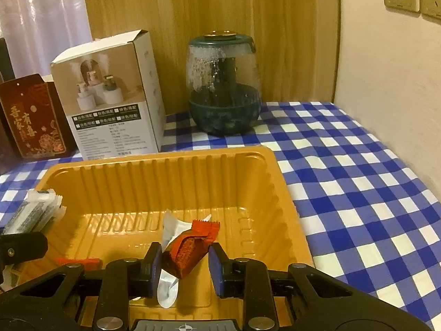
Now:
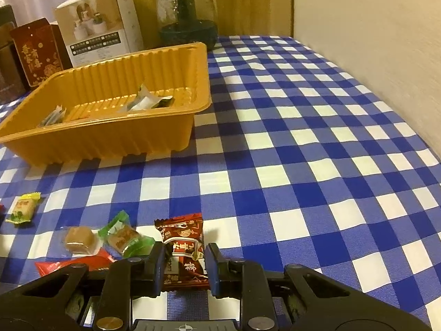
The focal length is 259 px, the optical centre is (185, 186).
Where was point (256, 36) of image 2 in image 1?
[296, 103]
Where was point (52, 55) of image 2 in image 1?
[49, 123]
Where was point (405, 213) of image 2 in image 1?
out of view
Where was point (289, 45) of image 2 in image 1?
[336, 119]
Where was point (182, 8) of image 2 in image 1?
[223, 75]
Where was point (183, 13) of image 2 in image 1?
[224, 81]
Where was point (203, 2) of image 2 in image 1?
[250, 68]
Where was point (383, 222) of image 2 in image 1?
out of view
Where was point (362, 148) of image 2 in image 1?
[439, 301]
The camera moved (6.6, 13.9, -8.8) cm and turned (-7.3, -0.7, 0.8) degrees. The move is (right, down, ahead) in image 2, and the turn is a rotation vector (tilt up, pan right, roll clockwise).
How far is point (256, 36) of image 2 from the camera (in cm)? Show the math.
Match in image 1: (296, 103)
Lens distortion: too large to triangulate
Estimated depth: about 57.1 cm
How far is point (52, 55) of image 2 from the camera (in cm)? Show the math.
Match in image 1: (49, 123)
Lens distortion: too large to triangulate
Estimated depth: about 47.3 cm
